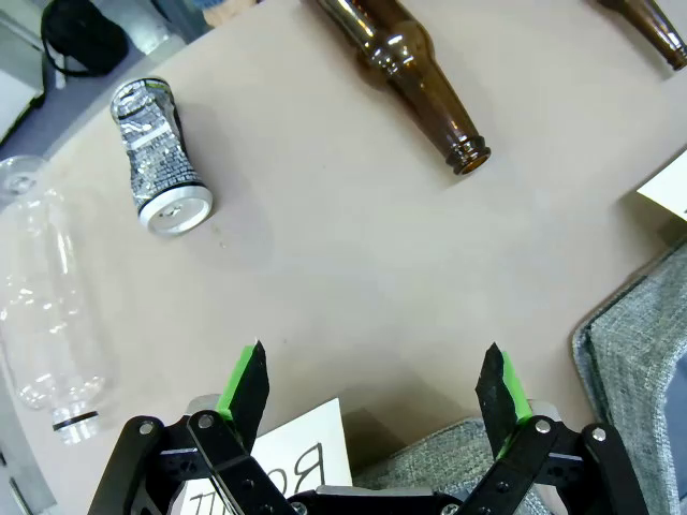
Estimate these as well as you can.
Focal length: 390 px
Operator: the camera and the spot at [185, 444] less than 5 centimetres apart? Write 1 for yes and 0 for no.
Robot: 0
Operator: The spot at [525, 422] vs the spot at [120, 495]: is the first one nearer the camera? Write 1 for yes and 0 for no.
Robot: 0
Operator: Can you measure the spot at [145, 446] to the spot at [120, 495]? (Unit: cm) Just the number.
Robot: 1.6
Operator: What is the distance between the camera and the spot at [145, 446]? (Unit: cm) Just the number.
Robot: 8.1
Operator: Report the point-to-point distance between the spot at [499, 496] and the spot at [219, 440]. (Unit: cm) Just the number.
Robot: 6.7
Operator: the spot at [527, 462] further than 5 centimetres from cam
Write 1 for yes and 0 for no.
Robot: 1
